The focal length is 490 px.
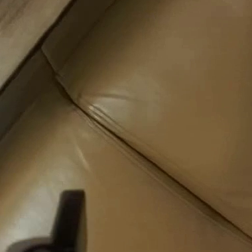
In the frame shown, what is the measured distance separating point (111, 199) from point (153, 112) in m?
0.138

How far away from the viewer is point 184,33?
62.3 cm

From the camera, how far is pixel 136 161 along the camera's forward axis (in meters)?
0.674

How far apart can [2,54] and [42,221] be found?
0.478 metres

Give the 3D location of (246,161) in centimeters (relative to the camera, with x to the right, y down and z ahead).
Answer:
(17.8, 5.3, 71.6)

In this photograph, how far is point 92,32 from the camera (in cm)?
71.9

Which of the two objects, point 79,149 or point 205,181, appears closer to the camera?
point 79,149

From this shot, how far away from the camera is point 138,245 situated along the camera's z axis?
0.721 meters

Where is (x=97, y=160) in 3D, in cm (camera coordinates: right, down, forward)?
(-3.8, 4.7, 65.5)

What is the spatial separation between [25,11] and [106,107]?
46.2 centimetres

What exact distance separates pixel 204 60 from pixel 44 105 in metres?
0.230

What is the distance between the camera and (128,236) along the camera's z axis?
0.710 m

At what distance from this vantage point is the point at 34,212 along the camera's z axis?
0.656m

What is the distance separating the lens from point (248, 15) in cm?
63.0

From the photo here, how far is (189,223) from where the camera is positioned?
0.740m

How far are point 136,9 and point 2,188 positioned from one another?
300mm

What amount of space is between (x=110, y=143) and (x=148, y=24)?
161 mm

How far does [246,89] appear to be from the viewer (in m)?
0.668

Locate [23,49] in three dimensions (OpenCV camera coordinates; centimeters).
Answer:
(-21.4, -15.9, 103.2)
